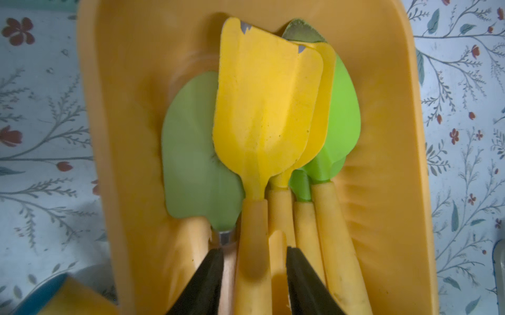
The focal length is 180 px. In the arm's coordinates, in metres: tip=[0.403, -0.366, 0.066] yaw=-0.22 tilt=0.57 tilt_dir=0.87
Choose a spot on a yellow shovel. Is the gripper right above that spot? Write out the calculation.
Yellow shovel: pixel (267, 104)
Where the gripper would land: (251, 256)
Error right in the picture ~ 0.013 m
Error up in the picture ~ 0.081 m
Picture right, in the arm's axes = (cos(yaw), sin(yaw)) = (cos(-0.22), sin(-0.22)) = (0.976, -0.218)
Picture up, in the arm's axes = (-sin(yaw), cos(yaw)) = (0.218, 0.976)
Move = error right * picture right + error up * picture up = 0.013 * (0.976, -0.218) + 0.081 * (0.218, 0.976) = (0.030, 0.076) m
New position = tip + move = (0.403, -0.366) + (0.030, 0.076) = (0.433, -0.290) m
Distance to move = sqrt(0.030**2 + 0.076**2) = 0.082 m
Lined up (within 0.02 m)? 0.082 >= 0.02, so no
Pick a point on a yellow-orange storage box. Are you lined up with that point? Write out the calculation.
Yellow-orange storage box: pixel (109, 136)
Where the gripper would land: (251, 256)
Error right in the picture ~ -0.060 m
Error up in the picture ~ 0.056 m
Picture right, in the arm's axes = (cos(yaw), sin(yaw)) = (cos(-0.22), sin(-0.22)) = (0.976, -0.218)
Picture up, in the arm's axes = (-sin(yaw), cos(yaw)) = (0.218, 0.976)
Move = error right * picture right + error up * picture up = -0.060 * (0.976, -0.218) + 0.056 * (0.218, 0.976) = (-0.046, 0.068) m
New position = tip + move = (0.403, -0.366) + (-0.046, 0.068) = (0.357, -0.298) m
Distance to move = sqrt((-0.046)**2 + 0.068**2) = 0.082 m
Lined up (within 0.02 m)? 0.082 >= 0.02, so no
